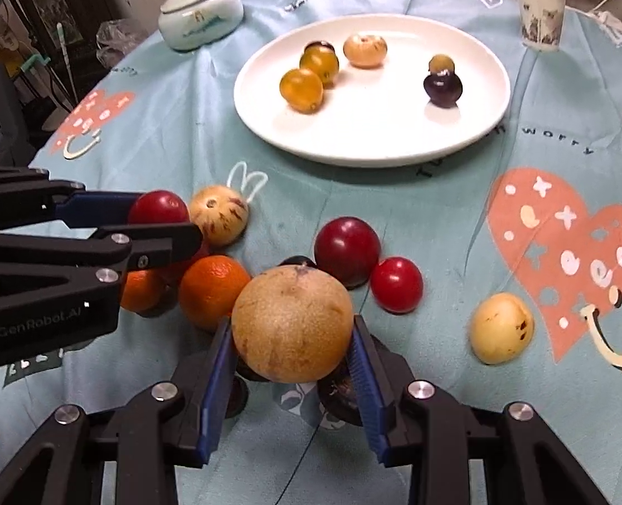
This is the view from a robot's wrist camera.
**Question:** Camera-wise, pixel column 128, row 283 or pixel column 544, row 73, which is closer? Tell me briefly.
**Answer:** That's pixel column 128, row 283.

**Question:** Who is nearer to the camera, pixel column 236, row 32 or pixel column 226, row 69? Tell me briefly.
**Answer:** Pixel column 226, row 69, it seems.

**Question:** Which one is farther, camera-wise: pixel column 467, row 113 or pixel column 391, row 282? Tell me briefly.
**Answer:** The more distant is pixel column 467, row 113.

**Question:** Estimate the camera's range to pixel column 485, row 52. I need it in m. Tell me briefly.
**Answer:** I'd say 0.263 meters.

